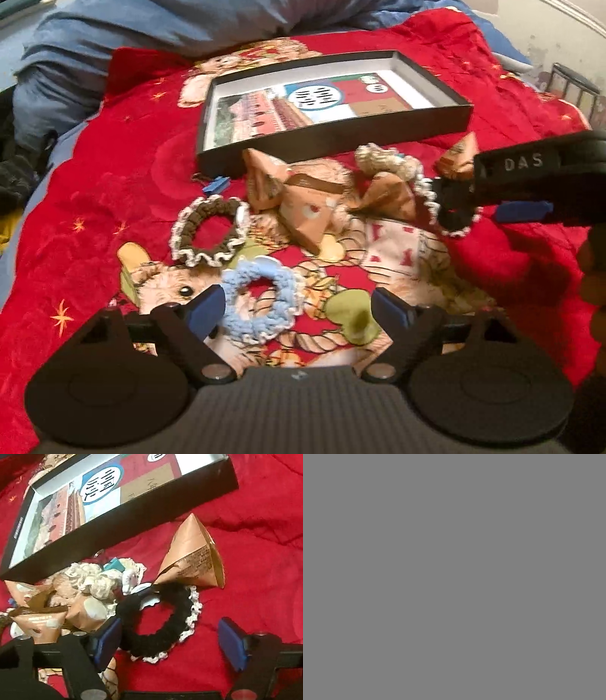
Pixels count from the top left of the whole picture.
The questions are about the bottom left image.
[INFO] which nearer the black scrunchie near (161, 622) vs the box near (120, 491): The black scrunchie
[INFO] depth offset the spot at (47, 538) relative to the spot at (74, 544): 3.3 in
[INFO] the spot at (151, 600) depth (from camera): 8.2 in
[INFO] distant one of the spot at (256, 487), the spot at (172, 632): The spot at (256, 487)
[INFO] viewer distance to the spot at (49, 622): 9.1 in
[INFO] the spot at (180, 454) camera depth: 12.0 in
